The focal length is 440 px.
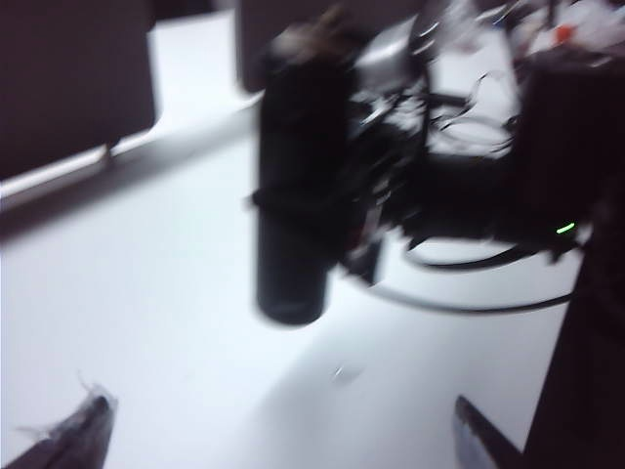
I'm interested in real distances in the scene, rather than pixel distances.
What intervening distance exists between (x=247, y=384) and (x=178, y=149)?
0.508 m

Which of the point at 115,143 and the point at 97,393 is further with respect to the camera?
the point at 115,143

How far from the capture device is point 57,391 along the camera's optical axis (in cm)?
38.1

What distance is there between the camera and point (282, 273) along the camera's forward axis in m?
0.303

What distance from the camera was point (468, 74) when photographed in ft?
4.176

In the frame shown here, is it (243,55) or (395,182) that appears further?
(243,55)

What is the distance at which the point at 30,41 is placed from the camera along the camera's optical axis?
559 mm

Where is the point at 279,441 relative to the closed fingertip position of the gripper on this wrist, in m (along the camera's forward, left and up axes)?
(0.259, 0.023, -0.126)

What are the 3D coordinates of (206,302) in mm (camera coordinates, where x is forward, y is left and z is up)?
(477, 123, -72)

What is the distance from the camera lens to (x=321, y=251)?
268 millimetres

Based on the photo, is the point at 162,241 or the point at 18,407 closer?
the point at 18,407

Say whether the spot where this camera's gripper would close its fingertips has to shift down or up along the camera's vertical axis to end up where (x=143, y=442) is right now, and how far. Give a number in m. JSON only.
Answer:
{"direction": "down", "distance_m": 0.123}

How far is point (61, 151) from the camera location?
0.652m

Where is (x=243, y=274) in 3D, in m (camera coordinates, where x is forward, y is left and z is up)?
(0.518, 0.090, -0.045)

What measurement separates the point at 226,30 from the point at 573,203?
5.121ft

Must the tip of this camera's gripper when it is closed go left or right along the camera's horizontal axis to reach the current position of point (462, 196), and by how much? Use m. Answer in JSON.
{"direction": "right", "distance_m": 0.093}

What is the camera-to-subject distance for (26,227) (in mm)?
568

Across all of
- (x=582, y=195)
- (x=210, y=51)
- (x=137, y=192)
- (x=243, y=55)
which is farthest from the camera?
(x=210, y=51)

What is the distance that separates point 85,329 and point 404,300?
331mm

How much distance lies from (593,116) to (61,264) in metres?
0.532

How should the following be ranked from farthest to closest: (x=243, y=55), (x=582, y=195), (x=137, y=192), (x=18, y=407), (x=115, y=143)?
(x=243, y=55)
(x=115, y=143)
(x=137, y=192)
(x=18, y=407)
(x=582, y=195)

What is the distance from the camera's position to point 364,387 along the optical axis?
400mm

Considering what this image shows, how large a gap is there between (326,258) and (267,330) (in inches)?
8.15

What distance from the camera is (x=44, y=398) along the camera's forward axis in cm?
37.4

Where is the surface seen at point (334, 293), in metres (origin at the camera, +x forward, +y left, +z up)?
(0.499, -0.015, -0.065)

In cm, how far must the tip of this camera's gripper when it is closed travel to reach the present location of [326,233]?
17.1

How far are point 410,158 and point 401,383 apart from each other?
231mm
